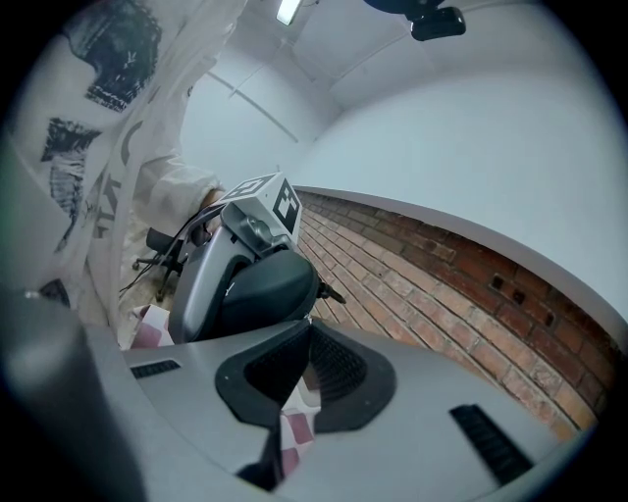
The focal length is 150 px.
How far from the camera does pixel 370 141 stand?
81.7cm

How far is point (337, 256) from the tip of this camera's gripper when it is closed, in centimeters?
67.3

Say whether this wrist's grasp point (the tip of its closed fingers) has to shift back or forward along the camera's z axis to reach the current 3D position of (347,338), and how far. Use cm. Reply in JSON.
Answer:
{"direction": "back", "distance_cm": 2.8}

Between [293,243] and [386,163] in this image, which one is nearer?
[293,243]

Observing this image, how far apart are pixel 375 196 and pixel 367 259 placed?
0.887ft

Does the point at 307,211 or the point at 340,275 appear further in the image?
the point at 307,211

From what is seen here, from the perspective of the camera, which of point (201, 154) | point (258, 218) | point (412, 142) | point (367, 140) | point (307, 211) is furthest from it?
point (201, 154)

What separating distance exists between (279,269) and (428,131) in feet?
2.837

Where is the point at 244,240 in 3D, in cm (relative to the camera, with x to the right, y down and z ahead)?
(-6.5, -0.9, 13.0)

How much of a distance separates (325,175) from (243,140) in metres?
1.626

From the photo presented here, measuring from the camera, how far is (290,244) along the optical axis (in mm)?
171

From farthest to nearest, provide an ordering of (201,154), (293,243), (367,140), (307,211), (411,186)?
(201,154) → (307,211) → (367,140) → (411,186) → (293,243)

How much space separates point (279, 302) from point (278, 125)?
2.556m

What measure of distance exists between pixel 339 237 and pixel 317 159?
106.7 centimetres

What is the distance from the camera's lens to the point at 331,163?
1102mm

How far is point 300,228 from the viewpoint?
4.062ft

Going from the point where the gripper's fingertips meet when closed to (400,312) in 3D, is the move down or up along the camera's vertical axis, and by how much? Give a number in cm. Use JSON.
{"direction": "down", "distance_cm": 14.9}

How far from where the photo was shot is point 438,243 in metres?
0.428

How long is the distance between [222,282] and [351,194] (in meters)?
0.761

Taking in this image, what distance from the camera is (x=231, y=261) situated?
11.0 centimetres

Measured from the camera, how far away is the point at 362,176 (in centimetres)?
69.9

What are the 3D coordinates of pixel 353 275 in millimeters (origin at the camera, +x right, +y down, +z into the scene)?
(170, 109, 636)

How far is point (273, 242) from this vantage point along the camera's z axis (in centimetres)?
15.9

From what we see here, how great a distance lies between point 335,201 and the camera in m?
1.056

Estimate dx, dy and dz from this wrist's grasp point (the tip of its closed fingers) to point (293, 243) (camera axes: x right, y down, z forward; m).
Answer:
(-0.019, -0.061, 0.072)

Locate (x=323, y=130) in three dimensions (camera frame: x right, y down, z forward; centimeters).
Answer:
(13.0, -189.0, 197.4)

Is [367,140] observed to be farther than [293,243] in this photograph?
Yes
